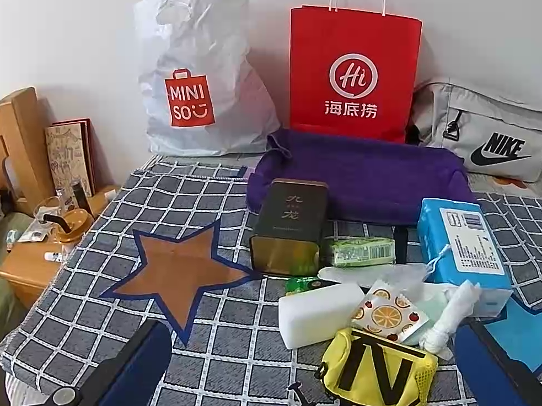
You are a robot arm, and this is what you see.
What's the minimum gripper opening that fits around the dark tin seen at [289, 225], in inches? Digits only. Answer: 3.0
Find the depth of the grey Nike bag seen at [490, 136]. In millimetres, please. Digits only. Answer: 583
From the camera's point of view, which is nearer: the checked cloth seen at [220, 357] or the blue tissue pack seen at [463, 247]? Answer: checked cloth
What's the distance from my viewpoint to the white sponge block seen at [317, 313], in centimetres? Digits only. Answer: 30.2
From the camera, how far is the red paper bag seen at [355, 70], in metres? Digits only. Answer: 0.549
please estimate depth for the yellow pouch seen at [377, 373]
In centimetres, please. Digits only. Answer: 28.9
